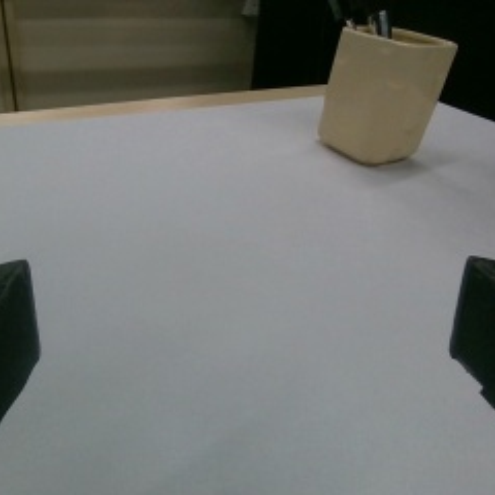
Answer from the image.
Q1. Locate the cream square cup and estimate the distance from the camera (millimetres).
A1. (x=384, y=97), 383 millimetres

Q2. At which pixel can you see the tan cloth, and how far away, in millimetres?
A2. tan cloth not found

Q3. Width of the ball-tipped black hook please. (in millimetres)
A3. can't see any ball-tipped black hook

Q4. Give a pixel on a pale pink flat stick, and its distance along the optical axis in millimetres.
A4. no pale pink flat stick in view

